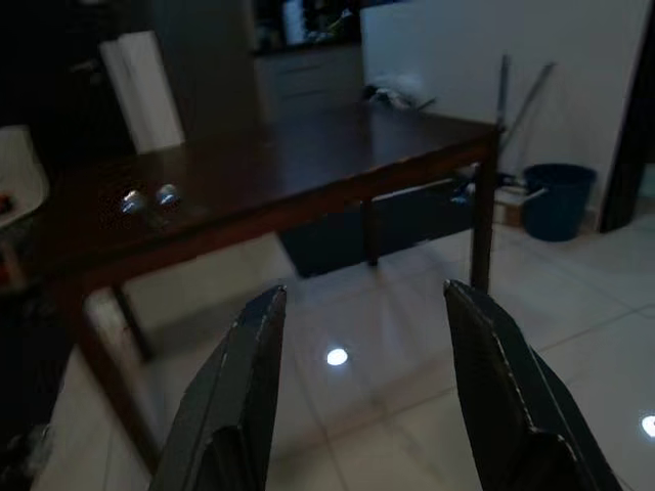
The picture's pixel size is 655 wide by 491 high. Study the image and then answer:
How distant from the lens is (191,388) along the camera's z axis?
75mm

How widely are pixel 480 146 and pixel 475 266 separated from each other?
0.327m

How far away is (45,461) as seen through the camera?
1.058 metres

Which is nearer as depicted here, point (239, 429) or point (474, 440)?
point (239, 429)

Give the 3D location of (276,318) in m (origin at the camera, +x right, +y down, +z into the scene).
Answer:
(-0.014, 0.018, 0.102)

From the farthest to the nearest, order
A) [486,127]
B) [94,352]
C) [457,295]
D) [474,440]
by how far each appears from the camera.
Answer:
1. [486,127]
2. [94,352]
3. [457,295]
4. [474,440]

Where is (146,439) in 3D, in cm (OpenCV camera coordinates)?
(-37.5, 39.4, 83.5)

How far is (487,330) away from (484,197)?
3.213ft

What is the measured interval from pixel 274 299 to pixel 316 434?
3.404ft

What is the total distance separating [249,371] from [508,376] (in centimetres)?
4.7

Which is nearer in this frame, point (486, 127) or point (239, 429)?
point (239, 429)

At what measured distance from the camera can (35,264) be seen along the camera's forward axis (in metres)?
0.637

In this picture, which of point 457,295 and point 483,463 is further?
point 457,295

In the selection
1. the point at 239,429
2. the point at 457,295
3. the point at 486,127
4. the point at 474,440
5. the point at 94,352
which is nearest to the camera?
the point at 239,429

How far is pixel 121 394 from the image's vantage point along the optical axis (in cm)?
77.2

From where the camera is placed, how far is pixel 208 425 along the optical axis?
0.068 metres

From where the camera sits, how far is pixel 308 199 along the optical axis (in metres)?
0.760

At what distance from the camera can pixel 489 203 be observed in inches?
39.38

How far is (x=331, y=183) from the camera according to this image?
2.512ft

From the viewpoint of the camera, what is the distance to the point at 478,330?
0.283 ft

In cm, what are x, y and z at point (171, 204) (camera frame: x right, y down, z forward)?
(-30.0, -7.6, 77.5)

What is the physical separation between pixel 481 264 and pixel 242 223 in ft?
2.155
